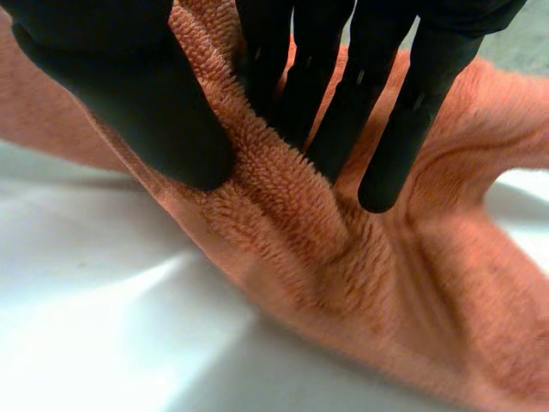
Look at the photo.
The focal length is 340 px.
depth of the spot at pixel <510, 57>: 47.9 cm
